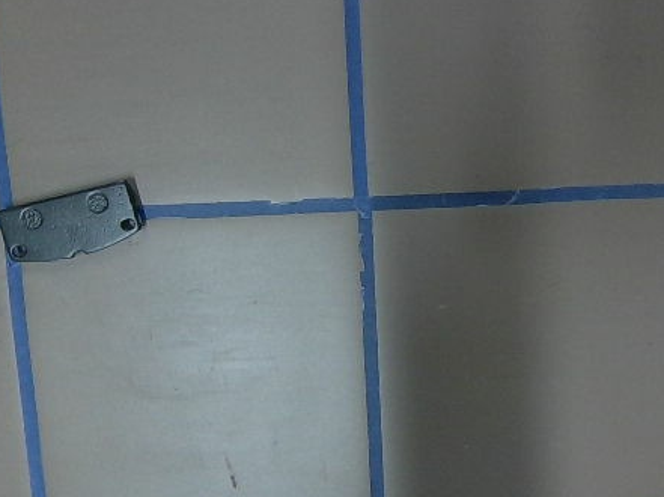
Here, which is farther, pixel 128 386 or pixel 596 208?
pixel 128 386

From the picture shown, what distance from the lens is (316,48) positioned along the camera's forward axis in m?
0.470

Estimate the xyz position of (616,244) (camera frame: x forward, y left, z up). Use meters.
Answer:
(0.472, -0.198, 0.003)

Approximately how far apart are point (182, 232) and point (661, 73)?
34.2 centimetres

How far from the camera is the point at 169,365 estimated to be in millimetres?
498

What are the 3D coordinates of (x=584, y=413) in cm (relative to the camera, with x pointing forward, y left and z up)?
(48.5, -18.2, -11.9)

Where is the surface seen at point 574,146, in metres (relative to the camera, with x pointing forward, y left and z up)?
(0.467, -0.165, 0.070)

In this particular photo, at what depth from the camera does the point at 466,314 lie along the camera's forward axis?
483mm

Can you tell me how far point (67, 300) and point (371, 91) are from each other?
25.2 cm

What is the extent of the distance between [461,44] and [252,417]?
295 mm

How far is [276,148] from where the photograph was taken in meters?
0.478

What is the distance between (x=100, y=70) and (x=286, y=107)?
0.407ft

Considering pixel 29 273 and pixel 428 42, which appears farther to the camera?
pixel 29 273

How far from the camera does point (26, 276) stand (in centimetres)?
49.6

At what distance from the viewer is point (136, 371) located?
500 mm

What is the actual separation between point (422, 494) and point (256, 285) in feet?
0.633

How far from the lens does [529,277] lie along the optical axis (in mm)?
478

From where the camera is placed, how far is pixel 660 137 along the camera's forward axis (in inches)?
18.22

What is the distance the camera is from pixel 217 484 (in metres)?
0.505

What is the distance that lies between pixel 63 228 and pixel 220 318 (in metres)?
0.118

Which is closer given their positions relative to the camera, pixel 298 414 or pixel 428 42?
pixel 428 42
